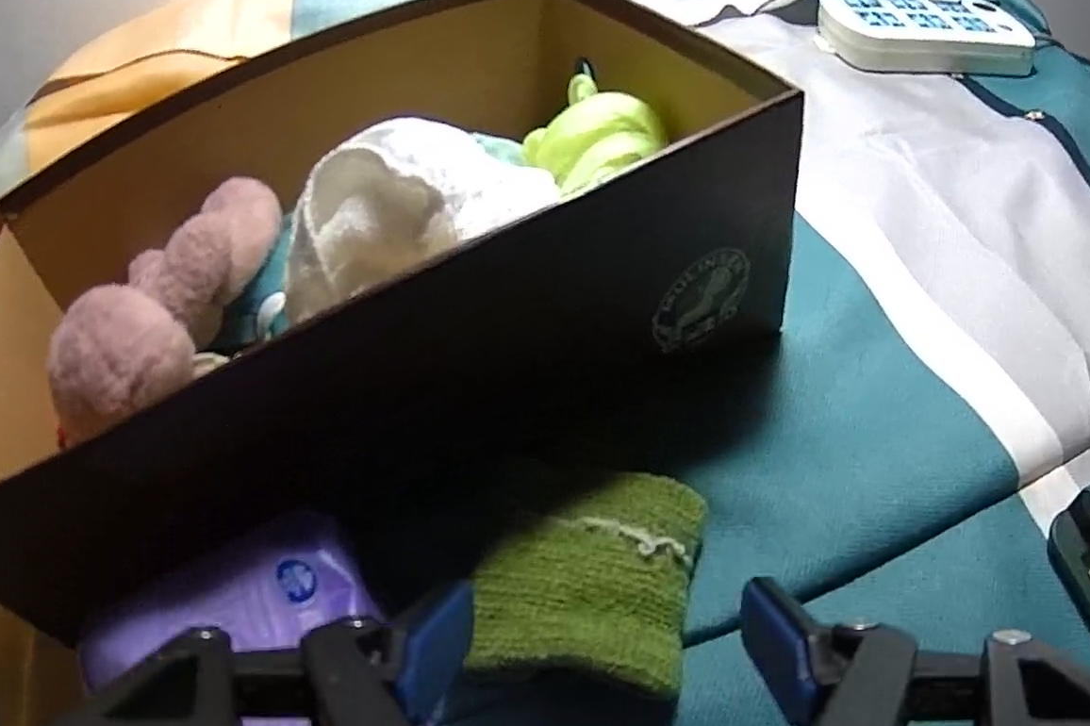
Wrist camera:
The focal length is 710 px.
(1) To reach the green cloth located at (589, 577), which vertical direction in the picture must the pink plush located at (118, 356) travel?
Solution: down
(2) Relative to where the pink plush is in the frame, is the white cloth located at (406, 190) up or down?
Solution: up
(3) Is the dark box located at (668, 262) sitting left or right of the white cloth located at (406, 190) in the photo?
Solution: right
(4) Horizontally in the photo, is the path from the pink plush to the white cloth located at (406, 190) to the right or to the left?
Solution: right
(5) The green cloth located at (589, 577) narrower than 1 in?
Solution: no
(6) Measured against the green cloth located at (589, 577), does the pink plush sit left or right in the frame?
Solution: left
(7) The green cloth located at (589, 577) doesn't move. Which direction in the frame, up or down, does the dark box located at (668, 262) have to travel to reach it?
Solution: down
